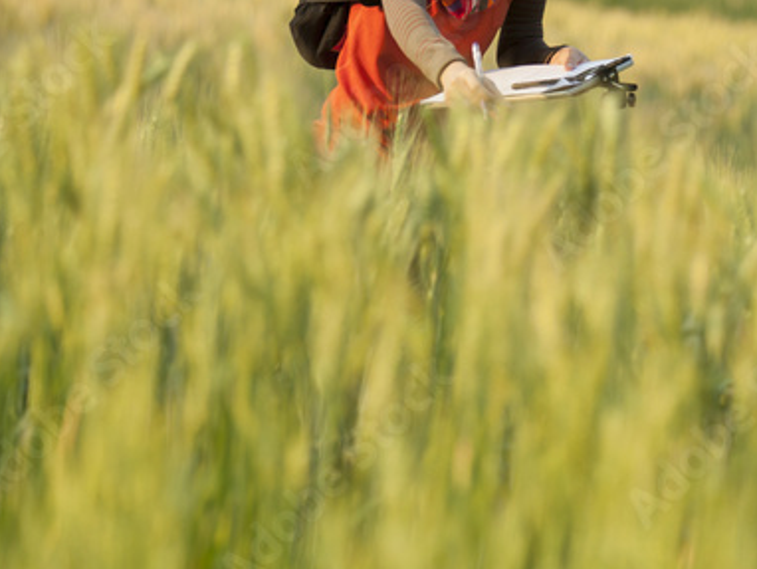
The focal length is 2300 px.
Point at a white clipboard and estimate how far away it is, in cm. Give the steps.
Location: (549, 80)
Opposite edges: (423, 100), (631, 64)
Size in the image = √((631 - 423)² + (100 - 64)²) = 211 px
True size ≈ 30.6 cm
Distance from the camera = focal length · true size / size in the image = 2300 · 30.6 / 211 = 333.6 cm
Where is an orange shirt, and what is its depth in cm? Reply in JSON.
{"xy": [375, 40], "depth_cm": 390.7}
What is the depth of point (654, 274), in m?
2.812
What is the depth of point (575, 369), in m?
2.513
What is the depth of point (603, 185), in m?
3.161
